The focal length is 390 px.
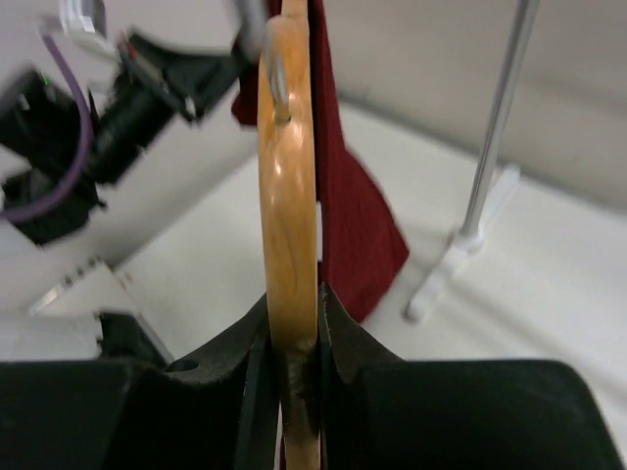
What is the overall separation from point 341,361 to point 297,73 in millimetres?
58

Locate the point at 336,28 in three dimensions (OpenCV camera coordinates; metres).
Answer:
(0.049, -0.492, 0.905)

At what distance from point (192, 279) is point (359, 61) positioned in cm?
63.3

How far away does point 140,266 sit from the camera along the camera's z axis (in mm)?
841

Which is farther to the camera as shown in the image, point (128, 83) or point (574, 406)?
point (128, 83)

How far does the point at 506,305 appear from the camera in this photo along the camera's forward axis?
622 mm

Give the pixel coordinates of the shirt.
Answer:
(348, 196)

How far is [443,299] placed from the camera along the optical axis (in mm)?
653

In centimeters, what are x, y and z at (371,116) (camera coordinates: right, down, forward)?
(14.2, -30.8, 97.9)

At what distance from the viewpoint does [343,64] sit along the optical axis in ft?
3.174

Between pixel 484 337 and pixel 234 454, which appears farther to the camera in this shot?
pixel 484 337

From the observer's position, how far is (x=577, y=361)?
55.3 centimetres

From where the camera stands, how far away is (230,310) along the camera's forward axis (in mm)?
727

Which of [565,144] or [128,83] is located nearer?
[128,83]

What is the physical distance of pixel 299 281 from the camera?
3.40 inches

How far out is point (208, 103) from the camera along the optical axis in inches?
15.29

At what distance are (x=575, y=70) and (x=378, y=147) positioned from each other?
0.404 m

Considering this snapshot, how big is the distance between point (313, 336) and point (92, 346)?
0.567 meters
